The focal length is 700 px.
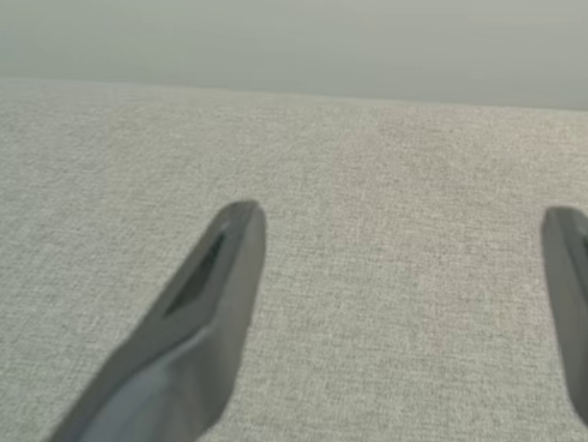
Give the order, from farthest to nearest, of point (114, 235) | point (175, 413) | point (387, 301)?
point (114, 235), point (387, 301), point (175, 413)

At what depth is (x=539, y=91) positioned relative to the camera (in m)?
0.63

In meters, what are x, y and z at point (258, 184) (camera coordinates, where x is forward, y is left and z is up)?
(0.379, 0.018, 0.020)

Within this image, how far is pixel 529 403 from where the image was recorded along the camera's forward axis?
0.26 metres

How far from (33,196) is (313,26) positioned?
0.37 m

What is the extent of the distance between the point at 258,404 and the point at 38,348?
96 mm

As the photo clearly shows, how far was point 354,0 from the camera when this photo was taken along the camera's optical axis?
63.9cm

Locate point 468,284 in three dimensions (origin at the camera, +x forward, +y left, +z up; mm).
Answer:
(307, -79, -29)

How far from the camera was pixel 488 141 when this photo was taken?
16.11 inches

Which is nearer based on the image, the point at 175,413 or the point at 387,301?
the point at 175,413

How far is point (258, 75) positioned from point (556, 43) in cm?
30.4

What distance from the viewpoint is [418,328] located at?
289mm

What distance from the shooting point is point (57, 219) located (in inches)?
14.31

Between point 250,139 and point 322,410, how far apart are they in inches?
7.99

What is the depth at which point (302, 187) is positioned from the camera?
37.5 centimetres

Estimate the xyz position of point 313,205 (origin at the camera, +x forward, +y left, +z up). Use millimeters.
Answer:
(361, -11, 8)

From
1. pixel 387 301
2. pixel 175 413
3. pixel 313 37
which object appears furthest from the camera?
pixel 313 37

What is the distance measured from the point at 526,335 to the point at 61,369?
0.611 feet

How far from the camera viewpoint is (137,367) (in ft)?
0.27

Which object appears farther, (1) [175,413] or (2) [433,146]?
(2) [433,146]

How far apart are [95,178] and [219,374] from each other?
323mm

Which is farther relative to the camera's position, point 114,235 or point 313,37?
point 313,37

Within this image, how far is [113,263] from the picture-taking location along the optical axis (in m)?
0.33
